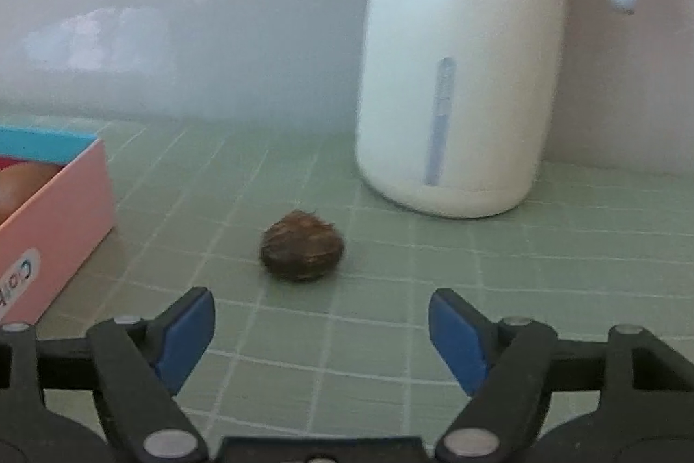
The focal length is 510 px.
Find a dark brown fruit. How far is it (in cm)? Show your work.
Pixel: (302, 255)
Edges: (266, 230), (335, 269)
Span in the image = sqrt((335 - 266)^2 + (269 - 230)^2) = 79 px
Real span ≈ 4.1 cm
Distance from the camera = focal length * real span / span in the image = 510 * 4.1 / 79 = 26.5 cm
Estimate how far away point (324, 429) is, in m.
0.179
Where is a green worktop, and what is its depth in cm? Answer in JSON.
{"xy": [609, 260], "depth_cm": 28.0}
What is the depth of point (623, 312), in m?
0.237
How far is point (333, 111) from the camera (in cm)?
43.8
